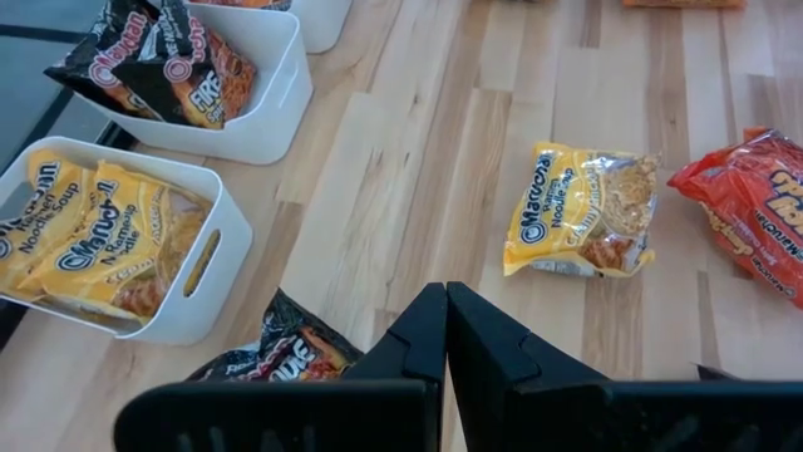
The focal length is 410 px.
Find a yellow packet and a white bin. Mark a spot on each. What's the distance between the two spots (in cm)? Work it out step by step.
Yellow packet: pixel (586, 205), depth: about 32.7 cm
White bin: pixel (180, 325), depth: about 29.9 cm
Offset across the image: about 32.6 cm
Depth offset = 32.7 - 29.9 = 2.8 cm
Total distance = sqrt(offset across the image^2 + depth offset^2) = sqrt(32.6^2 + 2.8^2) = 32.7 cm
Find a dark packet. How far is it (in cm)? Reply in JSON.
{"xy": [303, 352], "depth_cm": 28.5}
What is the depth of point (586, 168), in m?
0.352
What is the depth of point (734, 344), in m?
0.311
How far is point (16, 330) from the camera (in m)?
0.365
